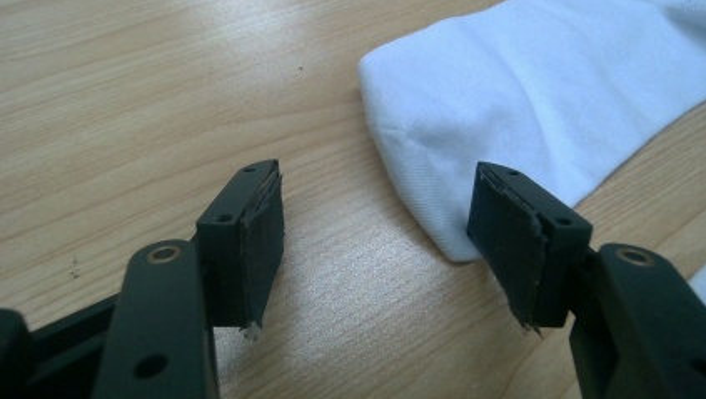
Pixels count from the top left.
What's the camera's distance to the spot at (351, 57)?
1: 40 centimeters
2: 8 centimeters
3: 14 centimeters
4: 24 centimeters
3
What's the camera's distance to the spot at (514, 90)?
1: 3 centimeters
2: 12 centimeters
3: 1 centimeter
4: 6 centimeters
2
What's the camera's distance to the spot at (25, 101)?
1: 7 centimeters
2: 13 centimeters
2
What's the camera's distance to the spot at (584, 297)?
1: 7 centimeters
2: 5 centimeters
1
What's the camera's distance to the spot at (408, 237)?
1: 92 centimeters
2: 45 centimeters
3: 22 centimeters
4: 11 centimeters
4
What's the camera's distance to the spot at (529, 226)?
1: 56 centimeters
2: 28 centimeters
3: 7 centimeters
4: 14 centimeters
3
Roughly how far is the spot at (584, 297) from the spot at (408, 237) in the actual scene?
1: 5 centimeters
2: 3 centimeters
3: 9 centimeters
4: 17 centimeters
1
